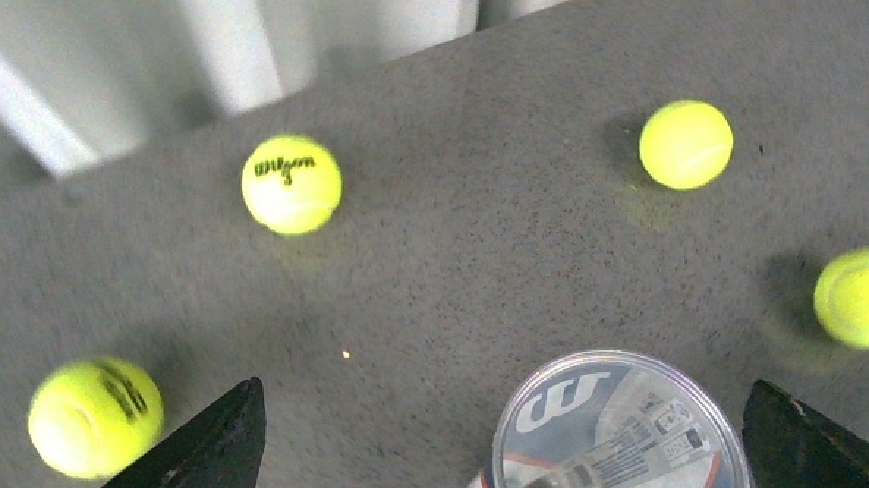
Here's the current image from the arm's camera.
required lateral move for the plain yellow ball at (686, 141): Right.
approach-axis distance from fingertips to the plain yellow ball at (686, 141): 34.4 cm.
